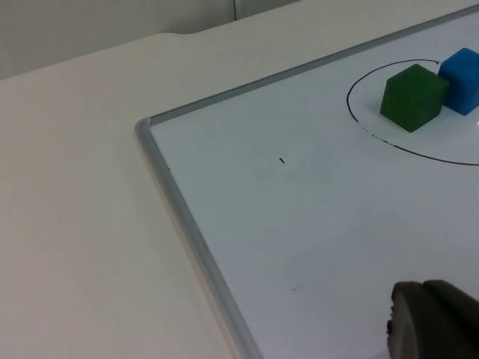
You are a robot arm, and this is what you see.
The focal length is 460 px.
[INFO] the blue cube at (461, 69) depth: 53.1 centimetres.
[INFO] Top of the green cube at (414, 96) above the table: 5.4 centimetres.
